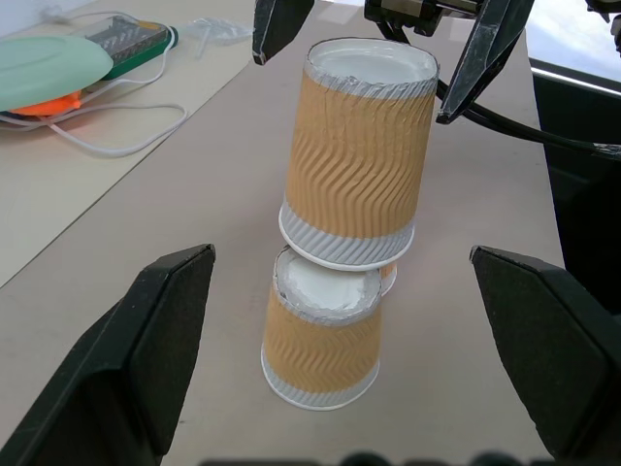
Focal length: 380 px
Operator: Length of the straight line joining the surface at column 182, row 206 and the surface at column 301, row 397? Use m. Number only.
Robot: 0.20
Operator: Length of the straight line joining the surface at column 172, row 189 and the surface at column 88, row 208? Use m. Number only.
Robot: 0.07
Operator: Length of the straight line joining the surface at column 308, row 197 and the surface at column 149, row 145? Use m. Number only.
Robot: 0.30
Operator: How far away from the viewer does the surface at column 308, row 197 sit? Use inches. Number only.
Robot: 6
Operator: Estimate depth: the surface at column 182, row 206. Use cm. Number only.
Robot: 33
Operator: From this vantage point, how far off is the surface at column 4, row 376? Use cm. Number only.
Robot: 22
